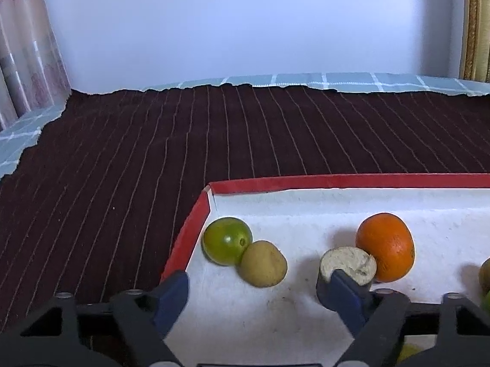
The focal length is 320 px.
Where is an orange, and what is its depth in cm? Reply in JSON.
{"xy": [383, 235], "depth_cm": 18.1}
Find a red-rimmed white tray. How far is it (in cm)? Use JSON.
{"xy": [461, 219], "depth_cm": 22.7}
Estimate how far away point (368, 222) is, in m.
0.190
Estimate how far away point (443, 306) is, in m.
0.082
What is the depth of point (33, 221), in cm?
28.6
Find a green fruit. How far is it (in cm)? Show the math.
Position in the image: (228, 237)
Endpoints: (212, 261), (238, 219)
Size in pixels = √((238 - 212)² + (261 - 219)²) = 49 px
Physical size ≈ 3.3 cm
Depth = focal length × physical size / size in pixels = 320 × 3.3 / 49 = 21.6 cm
